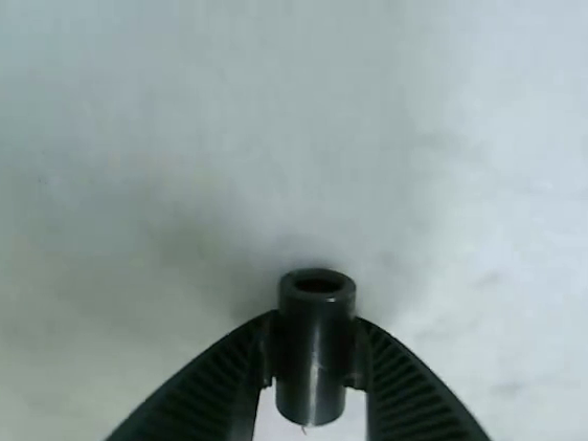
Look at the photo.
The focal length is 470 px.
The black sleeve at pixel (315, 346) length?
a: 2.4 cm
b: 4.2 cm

b

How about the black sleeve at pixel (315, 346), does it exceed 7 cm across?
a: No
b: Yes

a

